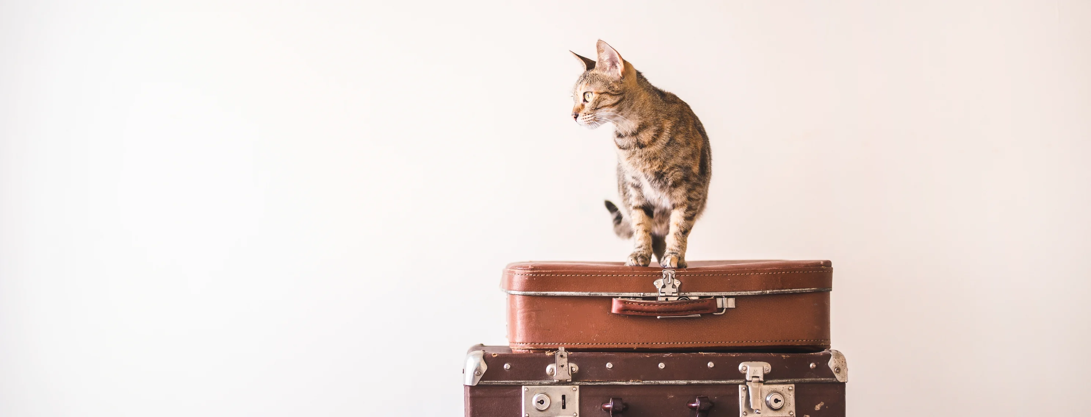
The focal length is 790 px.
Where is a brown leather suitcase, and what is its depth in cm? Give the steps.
Position in the image: (671, 307)
Edge pixels: (507, 307), (828, 303)
Size in the image = √((828 − 507)² + (307 − 303)²) = 321 px
Actual size ≈ 43.4 cm
Depth = focal length × actual size ÷ size in the image = 790 × 43.4 ÷ 321 = 106.8 cm
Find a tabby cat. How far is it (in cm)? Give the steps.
Position in the image: (646, 156)
Edge pixels: (600, 41), (685, 265)
Size in the image = √((685 − 600)² + (265 − 41)²) = 240 px
Actual size ≈ 34.4 cm
Depth = focal length × actual size ÷ size in the image = 790 × 34.4 ÷ 240 = 113.2 cm
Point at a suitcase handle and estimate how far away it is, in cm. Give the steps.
Position in the image: (671, 307)
Edge pixels: (610, 308), (734, 306)
Size in the image = √((734 − 610)² + (308 − 306)²) = 124 px
Actual size ≈ 16.5 cm
Depth = focal length × actual size ÷ size in the image = 790 × 16.5 ÷ 124 = 105.1 cm
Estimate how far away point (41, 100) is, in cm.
141.9
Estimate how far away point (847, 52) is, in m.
1.492
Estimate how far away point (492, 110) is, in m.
1.489
